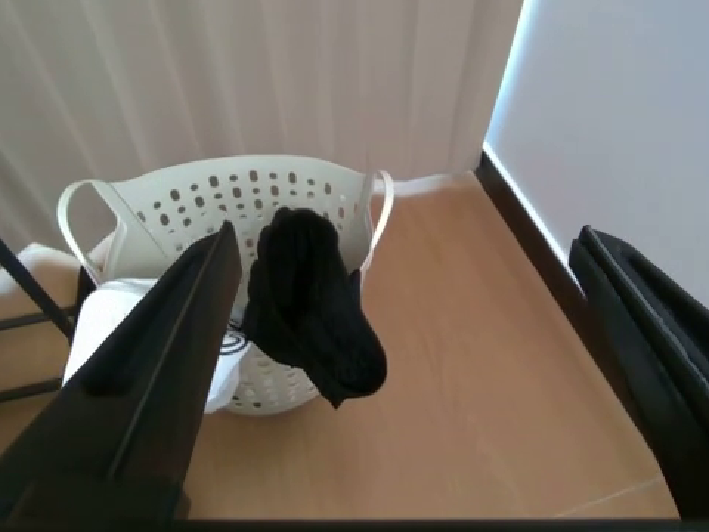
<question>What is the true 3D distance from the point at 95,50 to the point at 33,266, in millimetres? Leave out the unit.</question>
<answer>547</answer>
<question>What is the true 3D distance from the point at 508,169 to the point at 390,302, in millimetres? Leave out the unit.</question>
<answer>448</answer>
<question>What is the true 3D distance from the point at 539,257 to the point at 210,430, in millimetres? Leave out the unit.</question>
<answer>794</answer>
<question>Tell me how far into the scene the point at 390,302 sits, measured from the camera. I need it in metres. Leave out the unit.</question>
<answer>1.061</answer>
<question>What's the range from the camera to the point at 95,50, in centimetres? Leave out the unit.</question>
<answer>81.6</answer>
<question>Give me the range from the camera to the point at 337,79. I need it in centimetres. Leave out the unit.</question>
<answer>98.0</answer>
